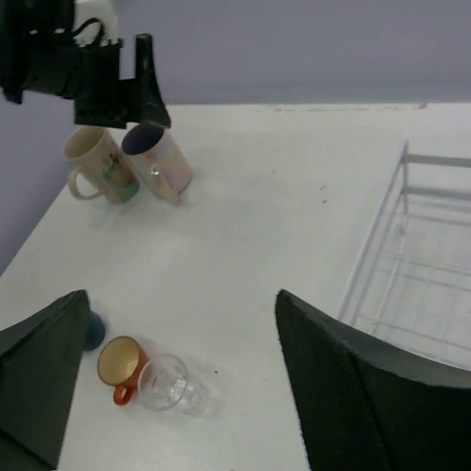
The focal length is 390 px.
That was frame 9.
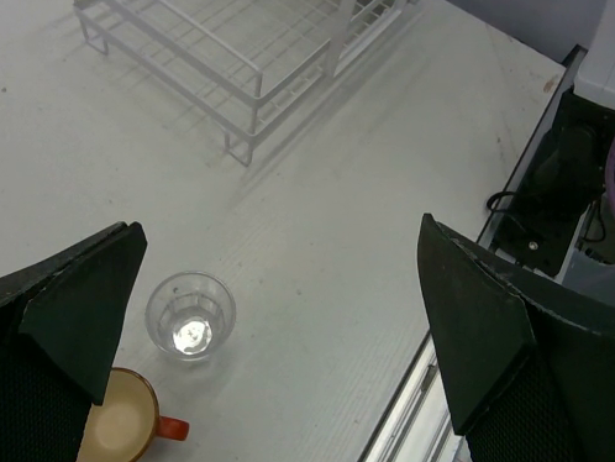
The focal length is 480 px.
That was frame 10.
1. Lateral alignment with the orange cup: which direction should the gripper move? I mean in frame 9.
left
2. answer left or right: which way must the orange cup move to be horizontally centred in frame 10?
right
